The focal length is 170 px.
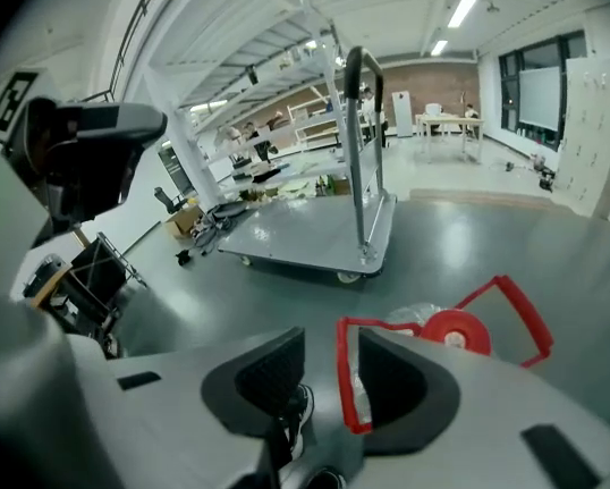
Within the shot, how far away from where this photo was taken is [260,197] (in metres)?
2.505

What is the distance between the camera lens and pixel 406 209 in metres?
1.099

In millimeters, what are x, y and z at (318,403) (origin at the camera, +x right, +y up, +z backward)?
(29, -557, -468)

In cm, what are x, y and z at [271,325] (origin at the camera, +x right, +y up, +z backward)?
(-16.9, -39.1, -78.8)

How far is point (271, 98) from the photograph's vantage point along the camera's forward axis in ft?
5.274

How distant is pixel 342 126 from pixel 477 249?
1176 mm

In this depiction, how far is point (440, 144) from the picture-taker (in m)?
3.084

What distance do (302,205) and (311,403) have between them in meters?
1.123

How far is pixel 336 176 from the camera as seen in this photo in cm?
164.7

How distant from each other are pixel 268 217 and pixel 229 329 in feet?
2.606

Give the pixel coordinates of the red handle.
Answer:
[347, 388]

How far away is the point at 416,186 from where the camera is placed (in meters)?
1.863

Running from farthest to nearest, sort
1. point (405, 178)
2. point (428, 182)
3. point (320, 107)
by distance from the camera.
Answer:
1. point (320, 107)
2. point (405, 178)
3. point (428, 182)

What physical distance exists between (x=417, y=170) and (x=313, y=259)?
8.500 feet

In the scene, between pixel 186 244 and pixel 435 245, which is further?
pixel 186 244

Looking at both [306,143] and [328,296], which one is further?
[306,143]

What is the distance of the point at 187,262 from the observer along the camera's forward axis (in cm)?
165.4

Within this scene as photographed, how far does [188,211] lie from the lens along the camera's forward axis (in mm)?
2182
